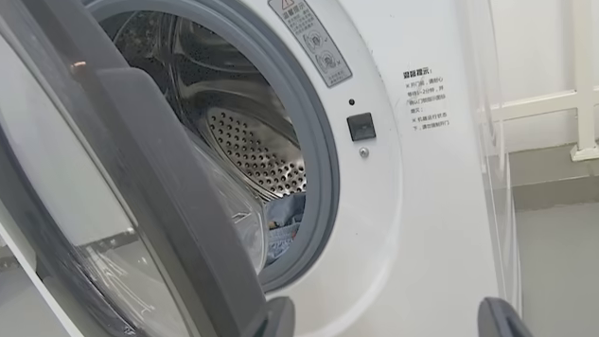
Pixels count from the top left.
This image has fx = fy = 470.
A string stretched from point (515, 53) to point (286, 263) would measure 84.2 centimeters.
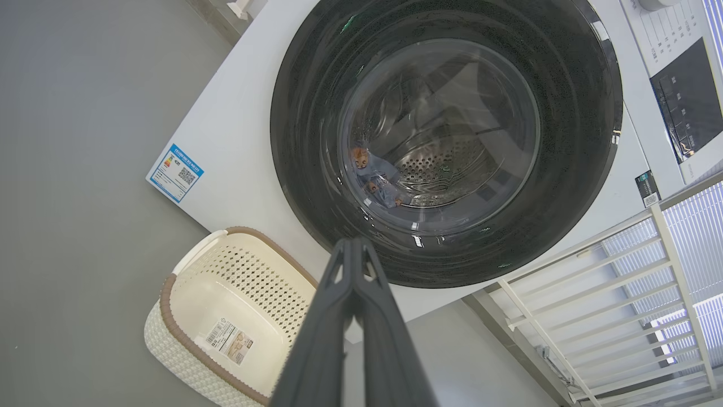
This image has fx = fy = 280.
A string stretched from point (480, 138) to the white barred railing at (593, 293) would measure 127.8 centimeters.
